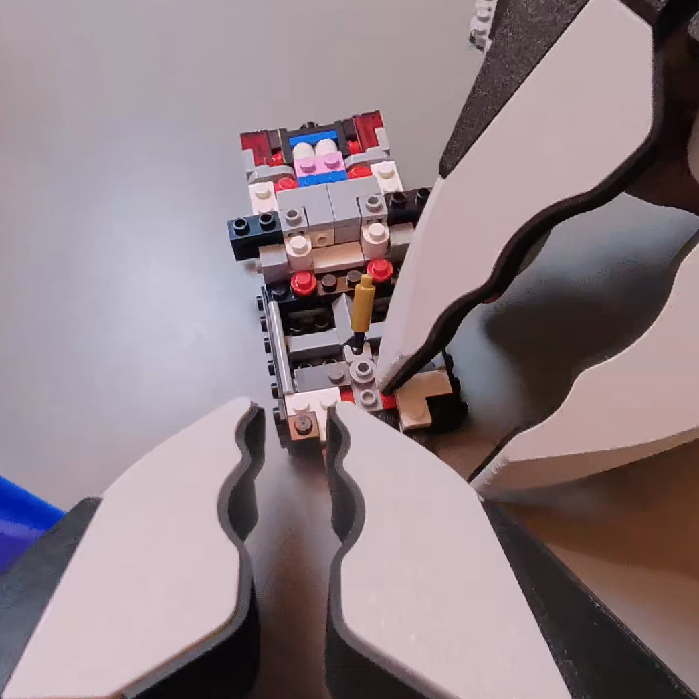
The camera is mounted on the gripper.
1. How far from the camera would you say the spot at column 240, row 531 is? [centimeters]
9.7 centimetres
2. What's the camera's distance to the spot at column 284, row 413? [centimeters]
15.4 centimetres
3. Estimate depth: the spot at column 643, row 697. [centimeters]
6.1 centimetres
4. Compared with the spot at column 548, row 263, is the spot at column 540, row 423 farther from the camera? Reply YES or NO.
NO
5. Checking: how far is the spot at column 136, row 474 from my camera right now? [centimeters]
9.3 centimetres
